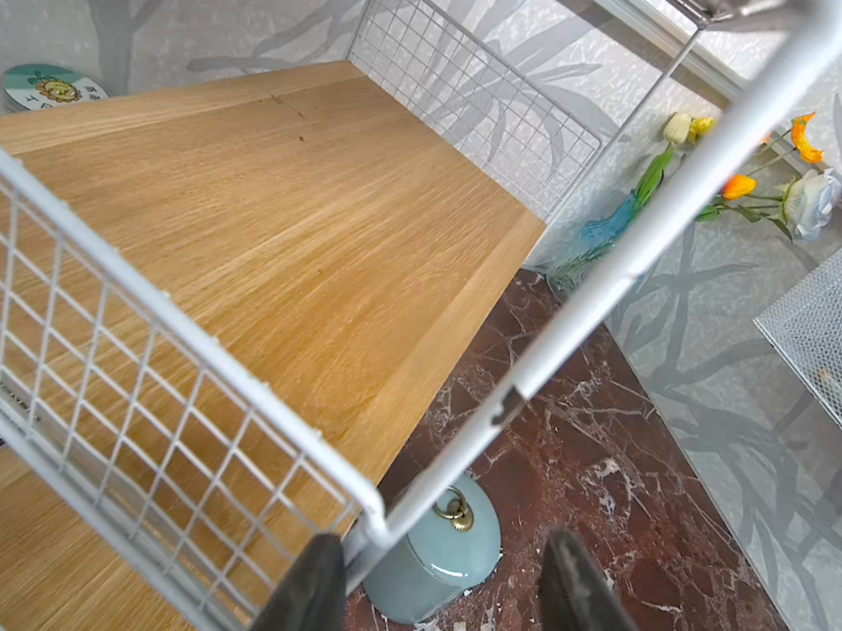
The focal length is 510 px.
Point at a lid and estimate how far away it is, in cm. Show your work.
Location: (454, 541)
Opposite edges: (428, 571), (492, 507)
Size in the image = √((492 − 428)² + (571 − 507)²) = 91 px
True size ≈ 6.6 cm
Distance from the camera = focal length × true size / size in the image = 510 × 6.6 / 91 = 37.0 cm
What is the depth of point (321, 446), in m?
0.09
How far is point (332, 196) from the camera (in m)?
0.26
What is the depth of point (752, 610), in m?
0.61
